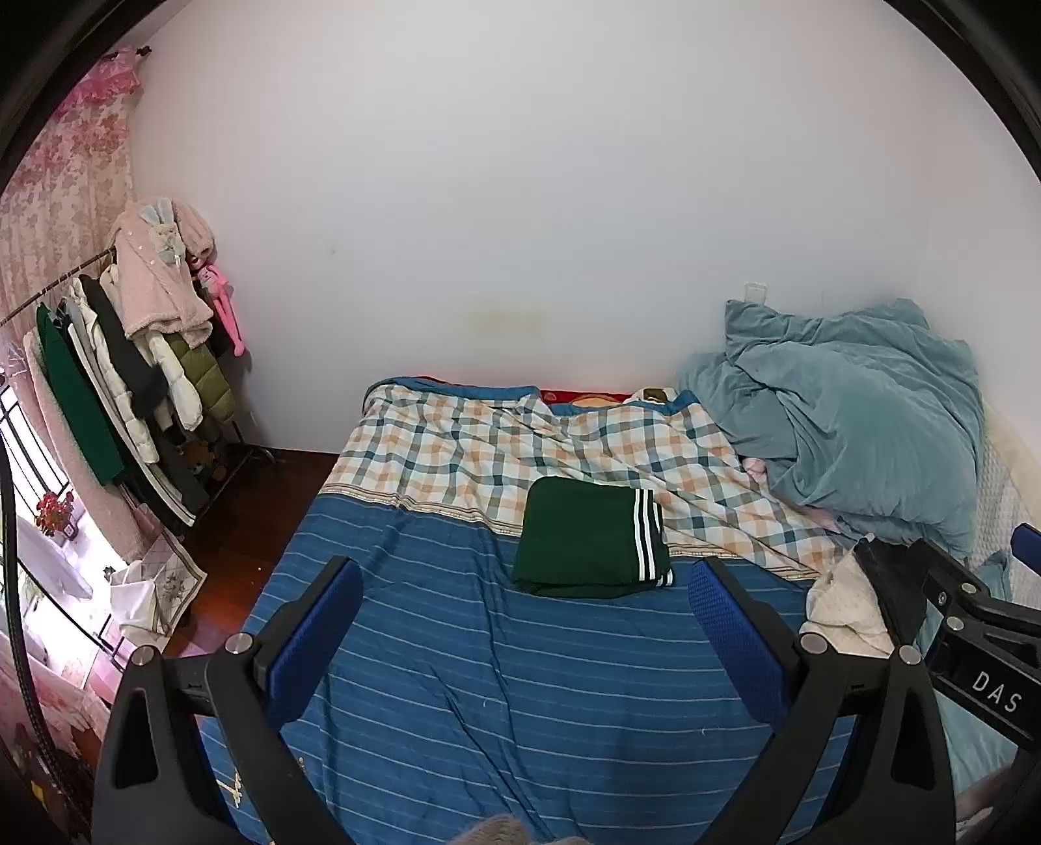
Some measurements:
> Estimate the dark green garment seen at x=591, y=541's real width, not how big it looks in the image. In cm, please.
29.6
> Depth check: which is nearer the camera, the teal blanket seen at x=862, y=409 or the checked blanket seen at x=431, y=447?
teal blanket
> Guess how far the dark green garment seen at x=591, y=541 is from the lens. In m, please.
0.768
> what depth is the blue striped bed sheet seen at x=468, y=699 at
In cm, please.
55.7
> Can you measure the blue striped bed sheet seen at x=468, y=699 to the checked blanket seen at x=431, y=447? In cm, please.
66.1
